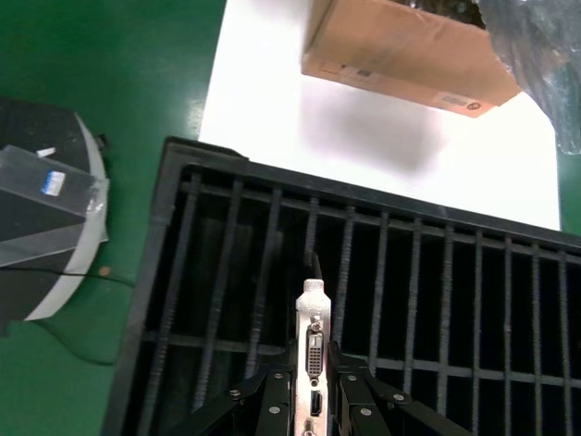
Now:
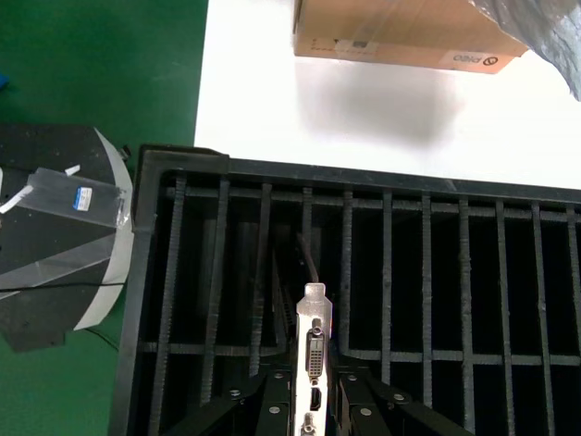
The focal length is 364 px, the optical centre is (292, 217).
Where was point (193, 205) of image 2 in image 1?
[202, 202]
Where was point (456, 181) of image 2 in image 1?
[447, 208]
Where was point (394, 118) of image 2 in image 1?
[386, 145]
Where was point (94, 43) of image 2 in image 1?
[80, 26]
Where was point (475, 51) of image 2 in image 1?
[462, 95]
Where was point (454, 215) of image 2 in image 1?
[440, 238]
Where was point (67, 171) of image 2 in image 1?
[39, 153]
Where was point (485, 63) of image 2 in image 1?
[469, 107]
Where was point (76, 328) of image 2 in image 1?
[27, 318]
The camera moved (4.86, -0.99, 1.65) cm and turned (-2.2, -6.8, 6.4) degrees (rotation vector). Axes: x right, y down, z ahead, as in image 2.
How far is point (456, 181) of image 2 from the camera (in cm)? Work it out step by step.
Same point in image 1: (447, 208)
Lens distortion: small
Corrected for the turn = (447, 208) rotated by (2.2, 6.8, -6.4) degrees = (498, 172)
Disparity in x = 498 − 456 = 42 px
Pixels from centre = 498 − 292 = 206 px
Depth = (focal length × move right − pixels from centre × move ahead) ÷ disparity = (364 × 4.86 − 206 × 1.65) ÷ 42 = (1769.04 − 339.9) ÷ 42 = 1429.14 ÷ 42 = 34.0 cm
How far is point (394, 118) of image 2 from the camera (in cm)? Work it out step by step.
Same point in image 1: (386, 145)
Lens distortion: small
Corrected for the turn = (386, 145) rotated by (2.2, 6.8, -6.4) degrees = (425, 114)
Disparity in x = 425 − 394 = 31 px
Pixels from centre = 425 − 292 = 133 px
Depth = (focal length × move right − pixels from centre × move ahead) ÷ disparity = (364 × 4.86 − 133 × 1.65) ÷ 31 = (1769.04 − 219.45) ÷ 31 = 1549.59 ÷ 31 = 50.0 cm
